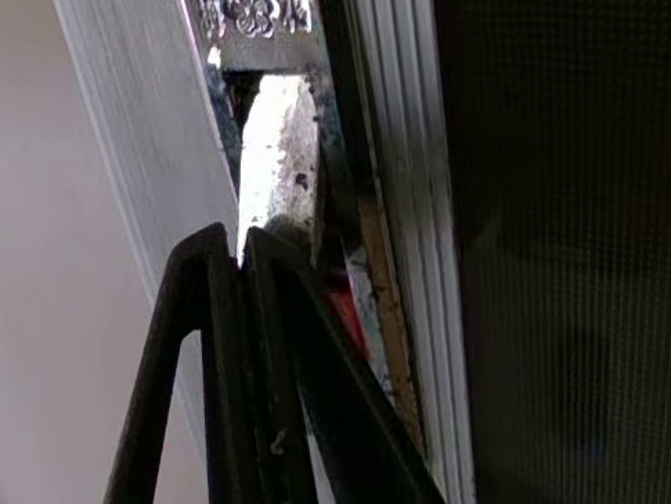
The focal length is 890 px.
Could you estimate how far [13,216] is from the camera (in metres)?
0.59

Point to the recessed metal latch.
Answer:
(263, 20)

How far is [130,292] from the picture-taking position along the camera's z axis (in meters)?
0.57

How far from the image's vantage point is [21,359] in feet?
2.34

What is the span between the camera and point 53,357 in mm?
677

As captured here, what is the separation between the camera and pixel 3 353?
72.8 cm

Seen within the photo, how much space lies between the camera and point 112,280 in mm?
567

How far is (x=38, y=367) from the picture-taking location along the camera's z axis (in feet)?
2.31
